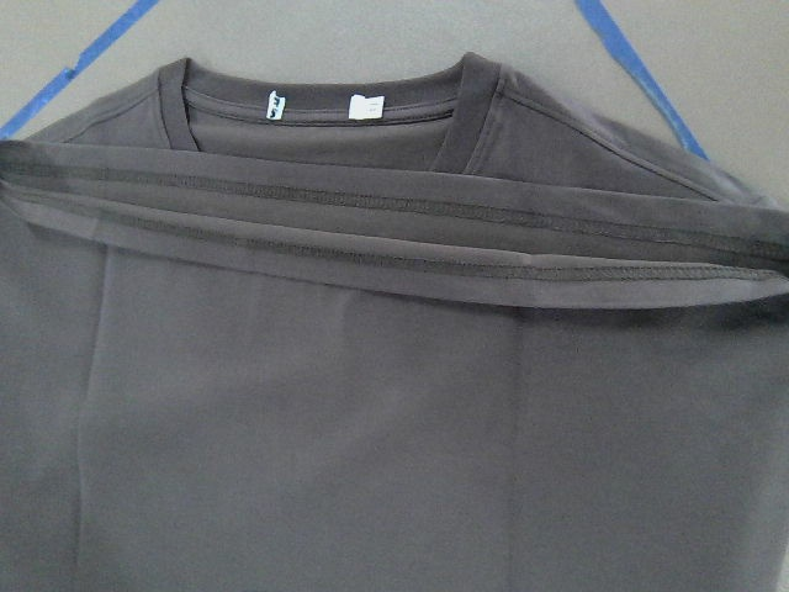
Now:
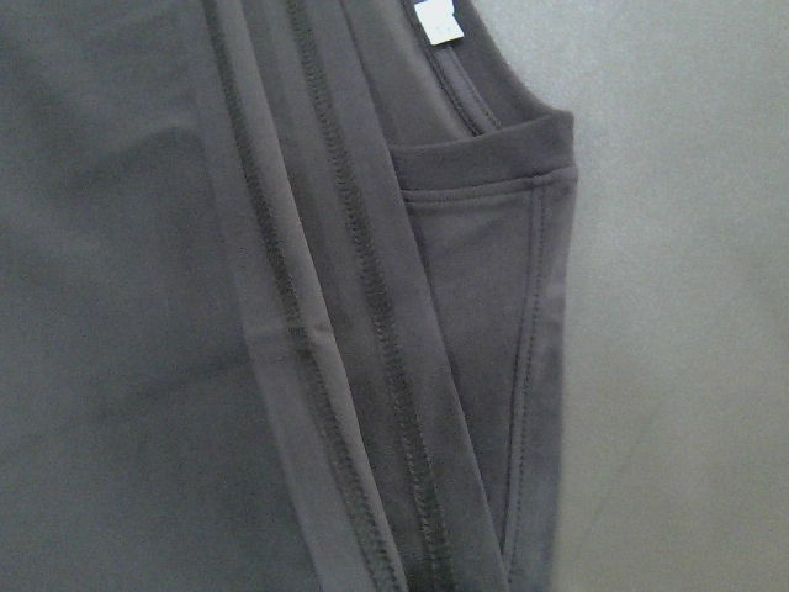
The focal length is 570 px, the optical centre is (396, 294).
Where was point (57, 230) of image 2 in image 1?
out of view
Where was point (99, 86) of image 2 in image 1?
out of view
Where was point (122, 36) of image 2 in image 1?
out of view
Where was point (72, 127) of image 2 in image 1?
out of view
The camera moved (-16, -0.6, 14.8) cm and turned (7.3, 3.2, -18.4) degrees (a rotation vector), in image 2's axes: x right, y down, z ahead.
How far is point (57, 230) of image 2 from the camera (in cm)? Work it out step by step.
Match in image 1: out of view, so can't triangulate
Depth by eye ≈ 22.0 cm
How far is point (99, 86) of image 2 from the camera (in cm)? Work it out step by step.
Match in image 1: out of view, so can't triangulate
Depth by eye ≈ 22.8 cm
